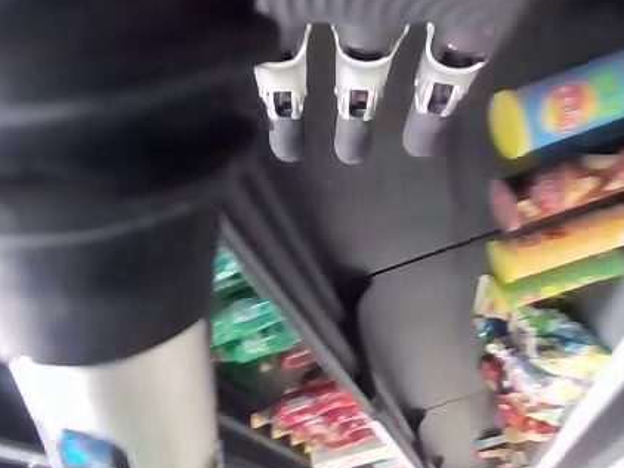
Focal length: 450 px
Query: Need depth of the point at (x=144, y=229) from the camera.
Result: About 0.062 metres from the camera.
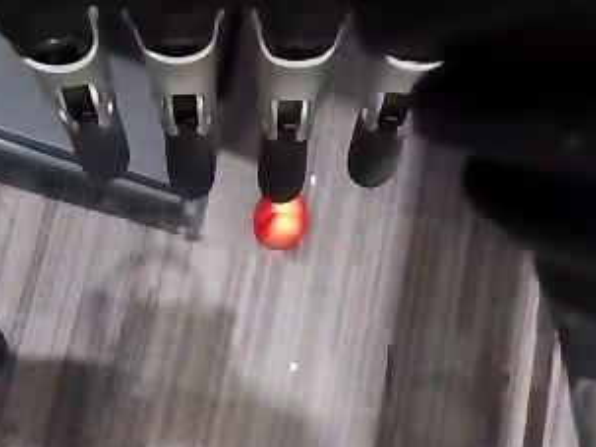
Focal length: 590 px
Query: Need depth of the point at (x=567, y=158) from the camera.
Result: About 0.068 metres from the camera.
